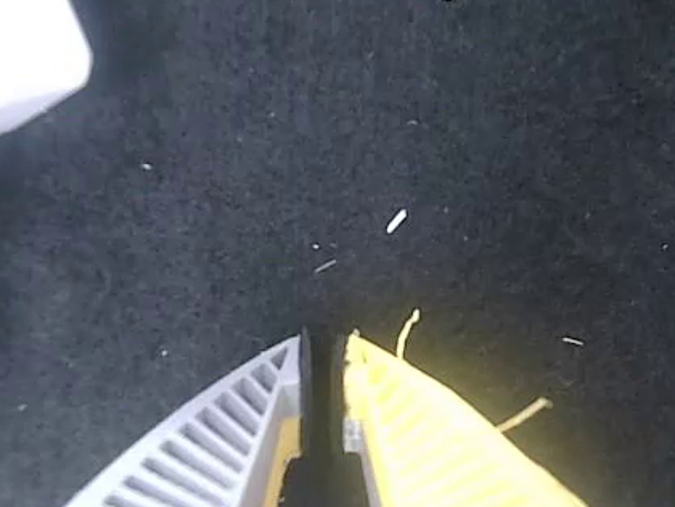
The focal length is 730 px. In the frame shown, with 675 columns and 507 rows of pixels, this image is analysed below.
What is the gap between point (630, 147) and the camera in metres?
0.143

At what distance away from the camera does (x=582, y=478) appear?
0.482 feet

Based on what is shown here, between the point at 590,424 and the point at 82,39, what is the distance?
120 millimetres

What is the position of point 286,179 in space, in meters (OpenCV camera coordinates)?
(-0.010, -0.014, 0.140)

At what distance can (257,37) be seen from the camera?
0.137 metres

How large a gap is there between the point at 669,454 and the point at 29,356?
0.128 m

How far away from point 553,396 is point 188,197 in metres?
0.082

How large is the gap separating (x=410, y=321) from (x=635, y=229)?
49mm

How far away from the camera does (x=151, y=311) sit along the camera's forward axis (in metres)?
0.141

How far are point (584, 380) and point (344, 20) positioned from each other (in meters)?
0.085

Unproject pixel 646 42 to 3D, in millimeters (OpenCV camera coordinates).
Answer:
(61, -41, 141)

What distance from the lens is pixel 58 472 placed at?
0.466ft

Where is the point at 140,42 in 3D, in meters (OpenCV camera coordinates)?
(-0.035, -0.037, 0.133)

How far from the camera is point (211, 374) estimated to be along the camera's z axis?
142mm

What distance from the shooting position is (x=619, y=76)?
0.464 ft

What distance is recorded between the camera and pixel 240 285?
0.141 m

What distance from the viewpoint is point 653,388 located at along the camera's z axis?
0.147 meters
